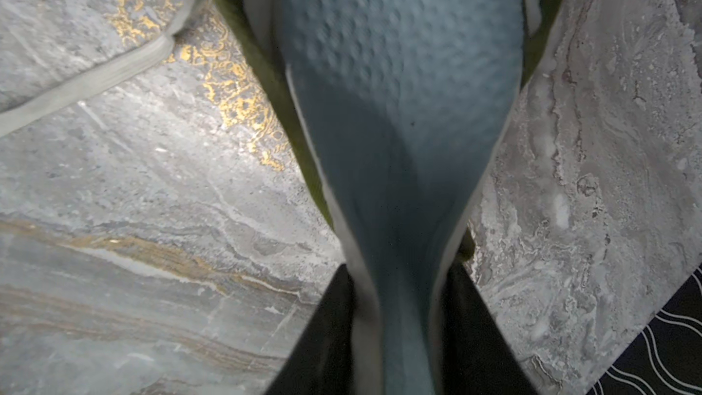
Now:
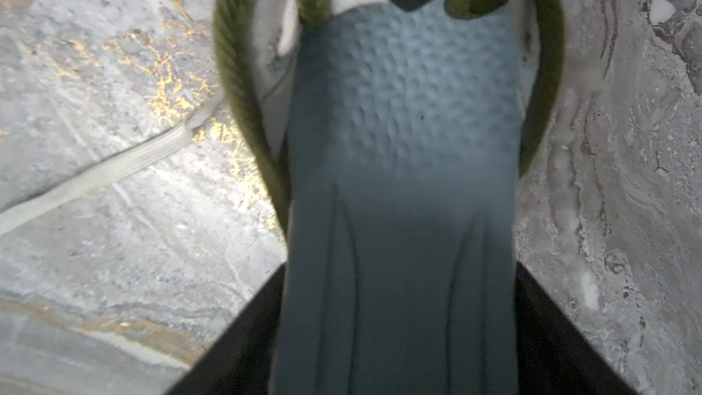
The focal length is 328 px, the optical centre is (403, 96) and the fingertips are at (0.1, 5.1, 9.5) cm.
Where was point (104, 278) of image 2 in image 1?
[87, 199]
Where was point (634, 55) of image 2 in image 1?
out of view
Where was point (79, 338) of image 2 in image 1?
[70, 253]
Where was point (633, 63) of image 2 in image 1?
out of view
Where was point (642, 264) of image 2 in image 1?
[612, 187]
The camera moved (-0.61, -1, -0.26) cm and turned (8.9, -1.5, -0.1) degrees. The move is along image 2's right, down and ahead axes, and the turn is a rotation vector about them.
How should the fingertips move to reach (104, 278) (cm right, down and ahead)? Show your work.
Same point in image 1: (87, 199)
Lens distortion: small, but non-square pixels can throw off triangulation
Depth ≈ 14.6 cm
Right of the camera ≈ -13.3 cm
Down from the camera ≈ 7.6 cm
Offset = (right, down, depth) - fingertips = (-13.3, 7.6, 14.6) - (0.1, 5.1, 9.5) = (-13.4, 2.5, 5.1) cm
Between the fingers? no
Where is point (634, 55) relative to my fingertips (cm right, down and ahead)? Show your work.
Same point in image 1: out of view, so can't triangulate
Depth ≈ 20.6 cm
Right of the camera ≈ 14.6 cm
Down from the camera ≈ -2.4 cm
Offset = (right, down, depth) - fingertips = (14.6, -2.4, 20.6) - (0.1, 5.1, 9.5) = (14.5, -7.5, 11.1) cm
Between the fingers? no
